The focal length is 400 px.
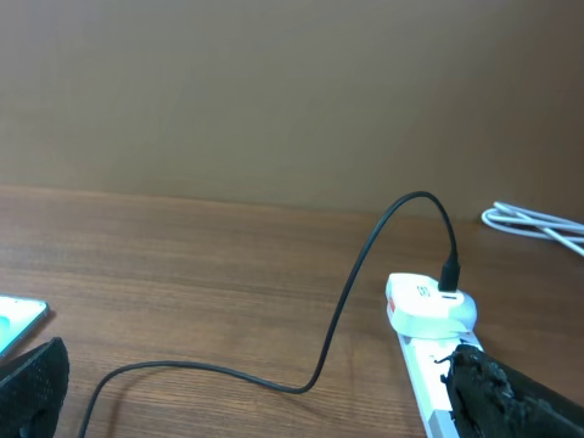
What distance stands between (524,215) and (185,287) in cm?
52.2

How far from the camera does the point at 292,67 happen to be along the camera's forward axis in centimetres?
55.3

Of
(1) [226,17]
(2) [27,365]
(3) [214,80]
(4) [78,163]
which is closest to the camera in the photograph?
(2) [27,365]

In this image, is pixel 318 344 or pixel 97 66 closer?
pixel 318 344

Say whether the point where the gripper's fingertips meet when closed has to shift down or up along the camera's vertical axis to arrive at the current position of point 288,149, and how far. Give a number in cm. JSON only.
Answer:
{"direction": "up", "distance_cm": 14.1}

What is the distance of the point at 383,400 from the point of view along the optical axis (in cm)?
31.6

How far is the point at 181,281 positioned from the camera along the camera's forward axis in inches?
16.96

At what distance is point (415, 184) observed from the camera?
632mm

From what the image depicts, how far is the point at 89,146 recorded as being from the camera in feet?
1.97

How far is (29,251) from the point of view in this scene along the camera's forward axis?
457 mm

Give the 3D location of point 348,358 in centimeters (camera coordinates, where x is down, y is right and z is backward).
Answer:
(12.3, 4.9, -35.4)

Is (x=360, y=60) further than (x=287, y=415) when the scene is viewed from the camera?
Yes

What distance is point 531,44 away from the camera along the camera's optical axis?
542 mm

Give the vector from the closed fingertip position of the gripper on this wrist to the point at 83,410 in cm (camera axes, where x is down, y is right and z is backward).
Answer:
(10.7, -14.5, -18.2)

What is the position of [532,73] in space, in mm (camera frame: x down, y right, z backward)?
(-197, 324, -559)

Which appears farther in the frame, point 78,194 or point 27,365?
point 78,194

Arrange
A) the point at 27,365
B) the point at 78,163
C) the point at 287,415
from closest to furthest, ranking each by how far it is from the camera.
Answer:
the point at 27,365
the point at 287,415
the point at 78,163

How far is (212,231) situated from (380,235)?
23.9 centimetres

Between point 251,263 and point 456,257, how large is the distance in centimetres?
23.1

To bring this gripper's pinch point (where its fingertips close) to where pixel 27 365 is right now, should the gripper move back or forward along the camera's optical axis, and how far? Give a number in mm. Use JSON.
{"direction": "back", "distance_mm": 20}

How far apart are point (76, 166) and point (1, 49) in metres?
0.19

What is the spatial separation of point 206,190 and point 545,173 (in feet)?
1.71

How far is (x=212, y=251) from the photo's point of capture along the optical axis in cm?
49.7

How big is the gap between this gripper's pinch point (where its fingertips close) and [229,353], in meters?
0.27

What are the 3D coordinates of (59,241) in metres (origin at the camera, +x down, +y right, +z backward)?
(0.029, -0.300, -0.484)

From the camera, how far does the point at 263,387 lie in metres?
0.32

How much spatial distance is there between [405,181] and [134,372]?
47.6 cm
